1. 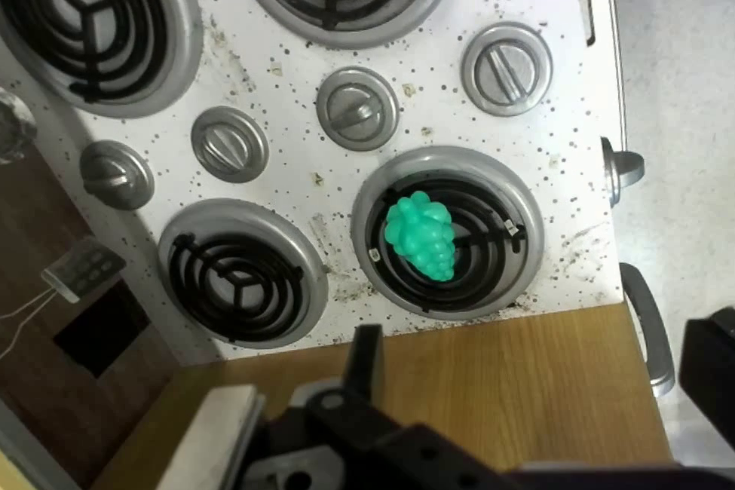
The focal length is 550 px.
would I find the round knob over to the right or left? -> right
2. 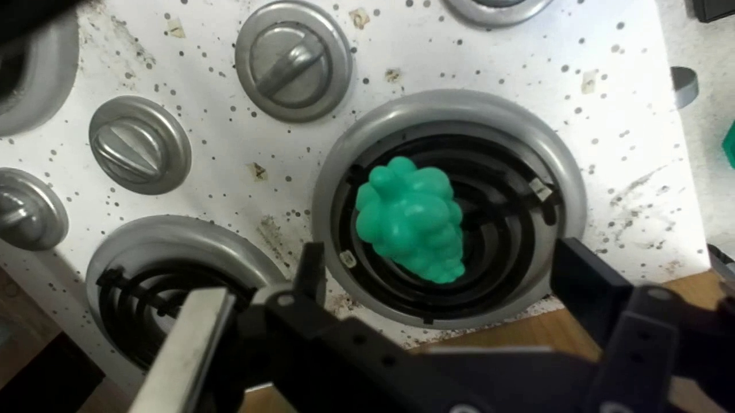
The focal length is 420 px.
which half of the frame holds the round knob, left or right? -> left
